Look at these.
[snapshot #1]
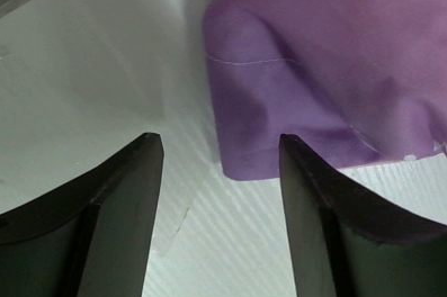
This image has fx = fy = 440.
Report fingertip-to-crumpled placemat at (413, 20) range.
7.4 cm.

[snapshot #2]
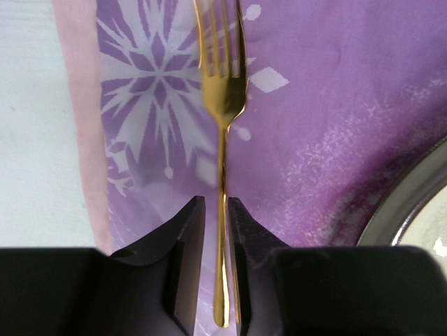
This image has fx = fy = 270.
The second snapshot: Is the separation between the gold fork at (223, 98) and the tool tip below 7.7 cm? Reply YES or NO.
YES.

